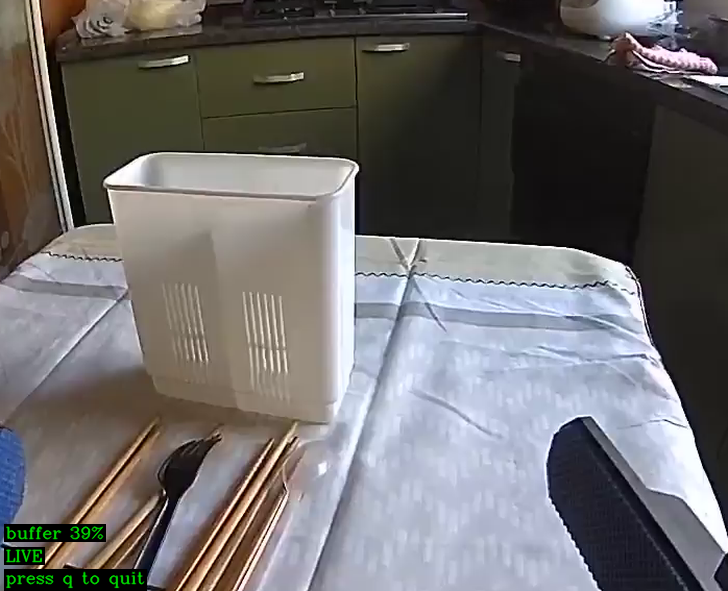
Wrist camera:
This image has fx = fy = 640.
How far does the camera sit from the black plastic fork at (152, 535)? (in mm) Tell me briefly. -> Approximately 320 mm.
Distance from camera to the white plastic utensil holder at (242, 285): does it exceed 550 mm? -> no
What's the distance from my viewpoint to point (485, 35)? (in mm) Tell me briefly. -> About 1791 mm from the camera.
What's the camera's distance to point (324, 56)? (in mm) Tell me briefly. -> Maybe 1776 mm.
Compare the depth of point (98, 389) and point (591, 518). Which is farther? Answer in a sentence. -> Point (98, 389) is farther.
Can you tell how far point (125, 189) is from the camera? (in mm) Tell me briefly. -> Roughly 345 mm from the viewpoint.
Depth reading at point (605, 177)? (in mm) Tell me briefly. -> Roughly 1297 mm from the viewpoint.
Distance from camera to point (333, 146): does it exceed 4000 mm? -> no
